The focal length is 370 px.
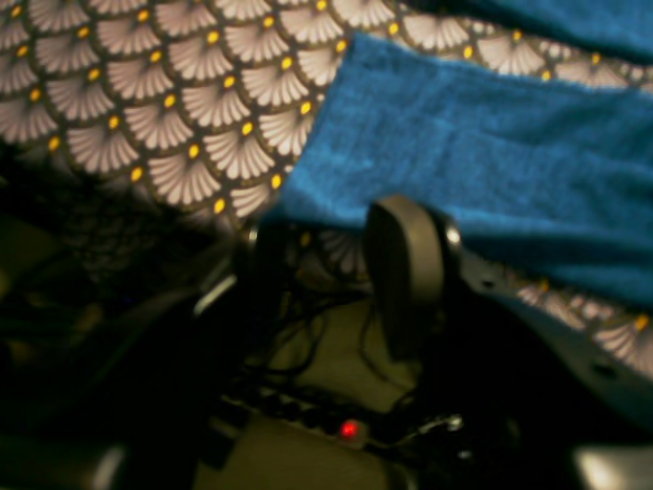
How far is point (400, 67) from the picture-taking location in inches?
6.95

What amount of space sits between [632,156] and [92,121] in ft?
0.80

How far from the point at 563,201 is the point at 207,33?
0.18m

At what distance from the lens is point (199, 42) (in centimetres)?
18.4

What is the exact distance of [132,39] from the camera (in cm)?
18.4

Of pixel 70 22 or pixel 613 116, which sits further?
pixel 70 22

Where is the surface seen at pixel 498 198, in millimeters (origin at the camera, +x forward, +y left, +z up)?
(157, -75, 20)

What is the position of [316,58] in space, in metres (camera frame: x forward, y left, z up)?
(0.182, 0.005, 0.091)

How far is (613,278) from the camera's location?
0.15 metres

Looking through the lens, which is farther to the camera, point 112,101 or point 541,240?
point 112,101

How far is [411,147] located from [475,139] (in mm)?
30

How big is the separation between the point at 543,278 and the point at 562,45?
123 mm

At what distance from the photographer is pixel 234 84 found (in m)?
0.18

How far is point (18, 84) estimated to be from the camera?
0.18 metres

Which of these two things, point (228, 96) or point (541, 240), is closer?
point (541, 240)

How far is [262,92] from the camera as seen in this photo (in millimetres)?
176

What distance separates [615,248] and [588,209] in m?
0.02

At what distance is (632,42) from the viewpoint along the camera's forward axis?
178mm

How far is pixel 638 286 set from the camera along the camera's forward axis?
0.14m

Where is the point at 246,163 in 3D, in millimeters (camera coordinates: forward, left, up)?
(166, 35, 36)

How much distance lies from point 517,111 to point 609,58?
6.5 cm
